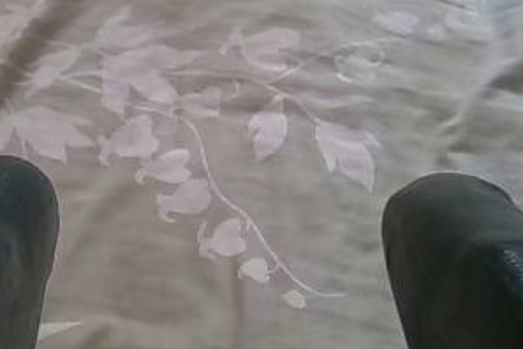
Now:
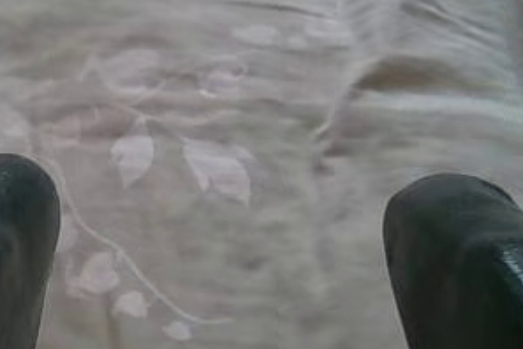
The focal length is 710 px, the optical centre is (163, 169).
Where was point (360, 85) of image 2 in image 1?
[495, 84]
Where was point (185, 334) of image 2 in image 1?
[301, 302]
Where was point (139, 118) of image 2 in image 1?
[277, 96]
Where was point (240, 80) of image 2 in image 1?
[376, 67]
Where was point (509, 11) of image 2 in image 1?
out of view
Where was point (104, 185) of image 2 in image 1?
[239, 157]
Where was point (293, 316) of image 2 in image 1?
hidden
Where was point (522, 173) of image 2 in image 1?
out of view
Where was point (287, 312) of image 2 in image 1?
hidden
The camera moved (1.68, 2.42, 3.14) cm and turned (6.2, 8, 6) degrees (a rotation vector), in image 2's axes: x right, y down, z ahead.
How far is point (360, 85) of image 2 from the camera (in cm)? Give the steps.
Match in image 1: (495, 84)
Lens distortion: small
Corrected for the turn = (495, 84) rotated by (-6.2, -8, -6) degrees = (373, 136)
Shift in y = 136 − 85 = 51 px
Pixels from centre = 136 − 169 = -33 px
Depth = (focal length × move down − pixels from centre × move ahead) / shift = (710 × 2.42 − (-33) × 3.14) / 51 = (1718.2 − (-103.62)) / 51 = 1821.82 / 51 = 35.7 cm
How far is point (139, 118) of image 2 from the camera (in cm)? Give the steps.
Match in image 1: (277, 96)
Lens distortion: small
Corrected for the turn = (277, 96) rotated by (-6.2, -8, -6) degrees = (173, 167)
Shift in y = 167 − 118 = 49 px
Pixels from centre = 167 − 169 = -2 px
Depth = (focal length × move down − pixels from centre × move ahead) / shift = (710 × 2.42 − (-2) × 3.14) / 49 = (1718.2 − (-6.28)) / 49 = 1724.48 / 49 = 35.2 cm
